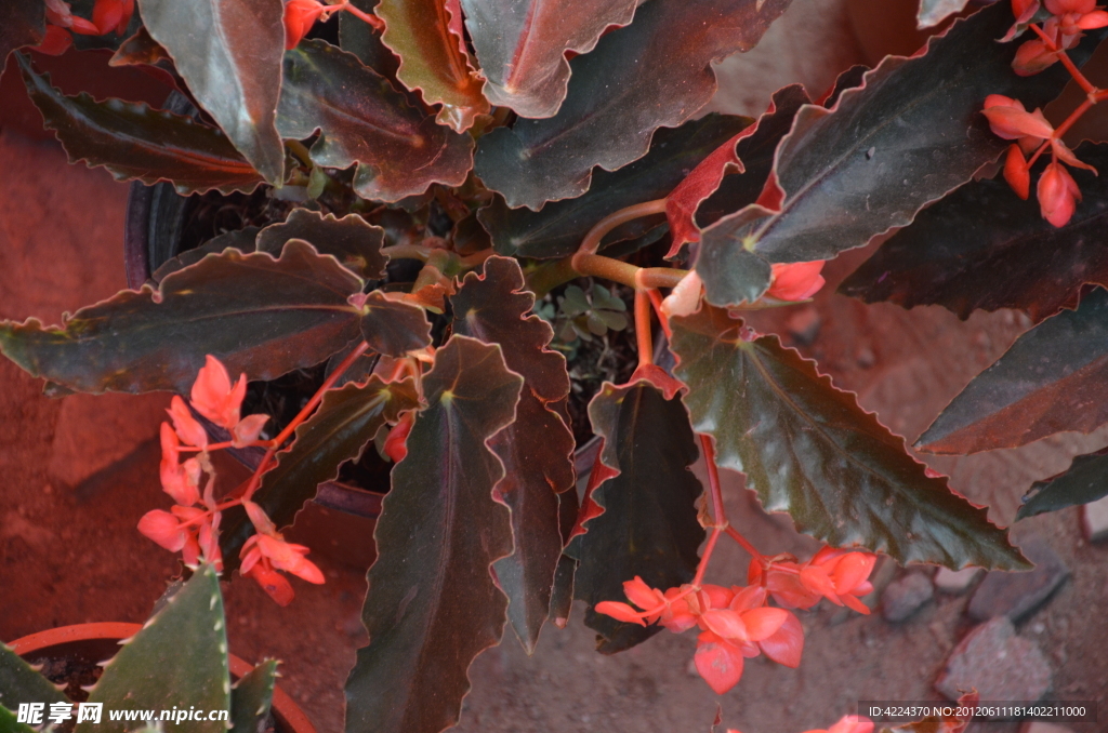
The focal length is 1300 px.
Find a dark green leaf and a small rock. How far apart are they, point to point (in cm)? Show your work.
Dark green leaf: pixel (523, 437), depth ≈ 43.1 cm
Small rock: pixel (997, 666), depth ≈ 66.4 cm
Difference across the image ≈ 26.9 cm
Depth difference = 66.4 − 43.1 = 23.3 cm
Total distance = √(difference across the image² + depth difference²) = √(26.9² + 23.3²) = 35.6 cm
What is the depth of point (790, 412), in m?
0.42
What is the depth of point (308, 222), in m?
0.42
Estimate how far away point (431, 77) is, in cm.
42.3
